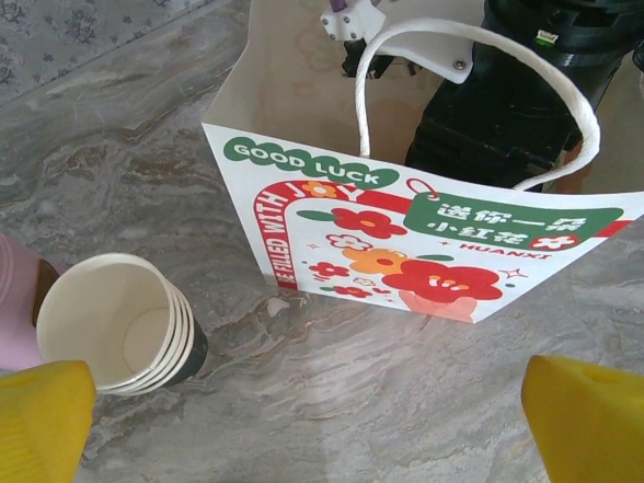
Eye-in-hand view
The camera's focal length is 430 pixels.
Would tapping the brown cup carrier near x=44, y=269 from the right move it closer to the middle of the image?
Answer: no
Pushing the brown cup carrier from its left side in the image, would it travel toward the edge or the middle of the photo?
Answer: the middle
